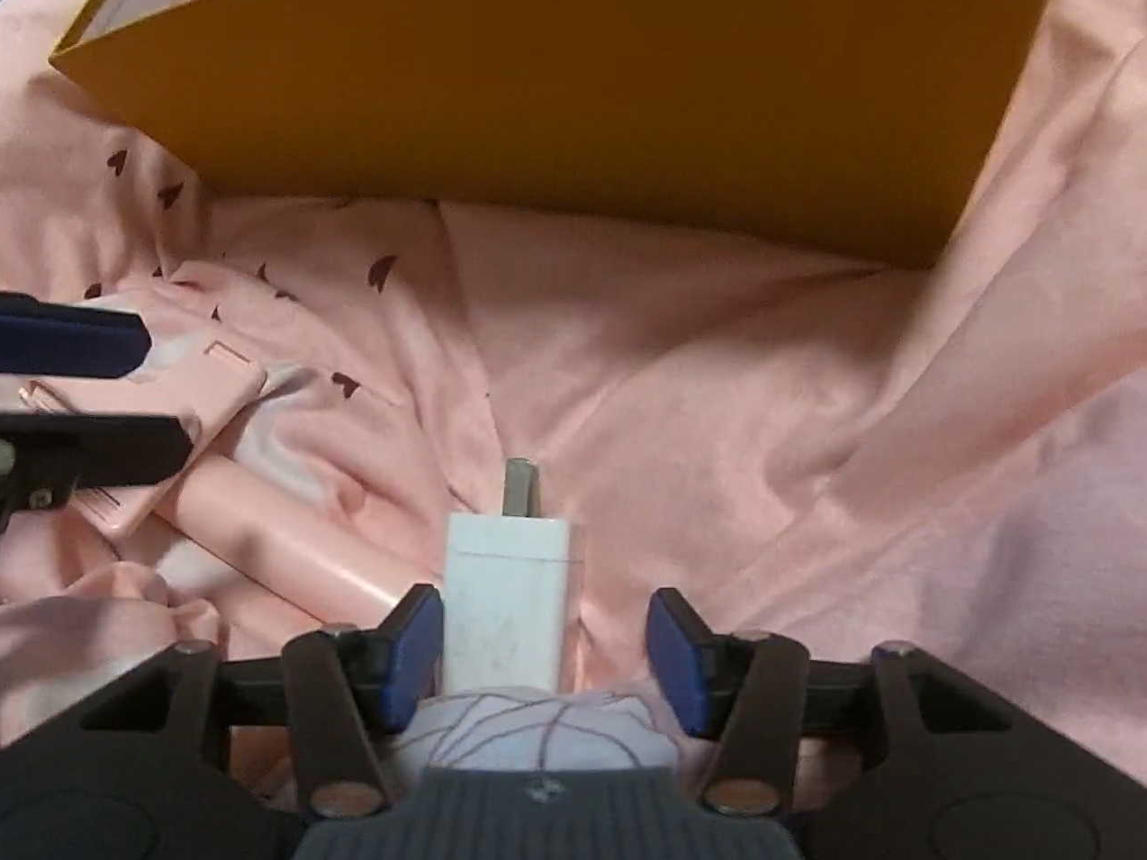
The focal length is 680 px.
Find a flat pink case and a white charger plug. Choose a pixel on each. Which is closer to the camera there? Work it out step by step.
Flat pink case: pixel (235, 389), depth ~ 20.0 cm
White charger plug: pixel (509, 595), depth ~ 13.2 cm
Compare the depths: 13.2 < 20.0
Closer to the camera: white charger plug
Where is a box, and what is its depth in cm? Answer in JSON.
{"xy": [559, 92], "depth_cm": 15.0}
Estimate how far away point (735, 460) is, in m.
0.17
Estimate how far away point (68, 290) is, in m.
0.22
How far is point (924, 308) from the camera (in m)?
0.15
